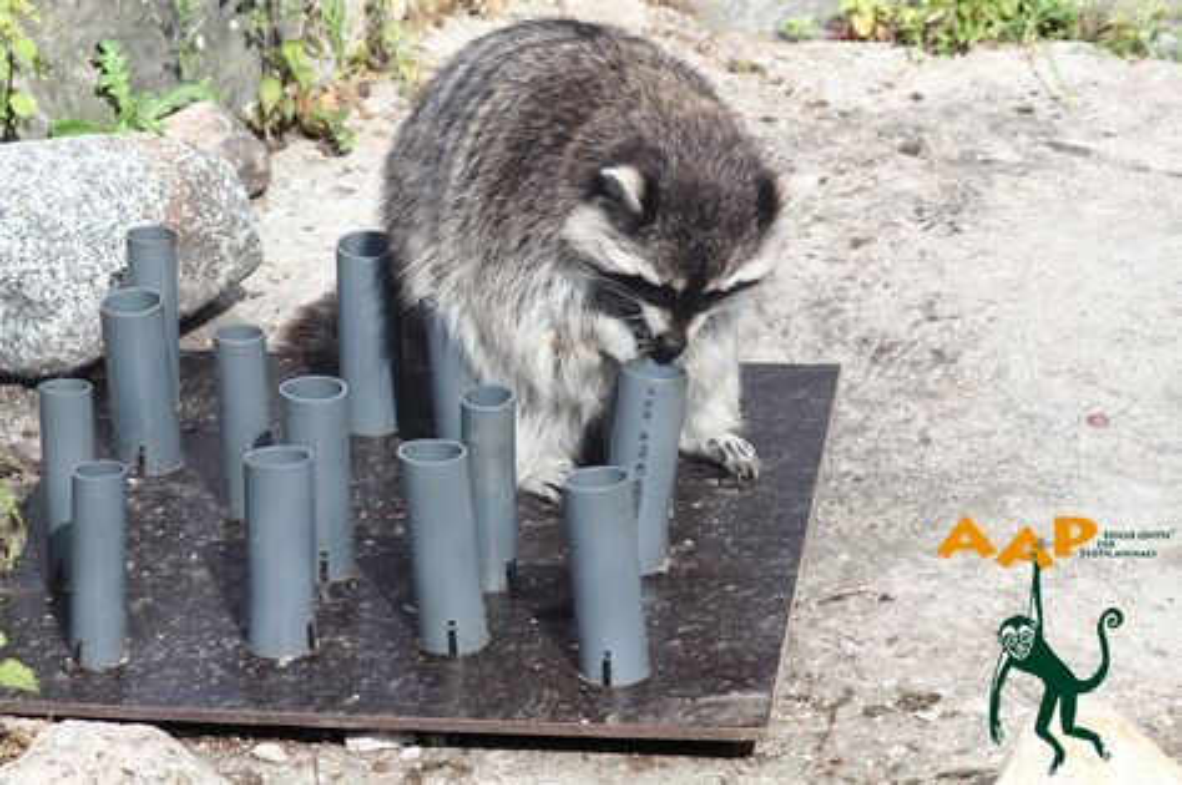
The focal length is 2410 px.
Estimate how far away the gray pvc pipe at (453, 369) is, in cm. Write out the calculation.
Edge pixels: (440, 320), (450, 440)
Actual size ≈ 30.0 cm
Apparent size = √((450 − 440)² + (440 − 320)²) = 120 px
Depth = focal length × actual size / apparent size = 2410 × 30.0 / 120 = 602.5 cm
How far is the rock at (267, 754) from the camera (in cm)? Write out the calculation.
Edge pixels: (250, 751), (290, 758)
Actual size ≈ 8.2 cm
Apparent size = √((290 − 250)² + (758 − 751)²) = 41 px
Depth = focal length × actual size / apparent size = 2410 × 8.2 / 41 = 482.0 cm
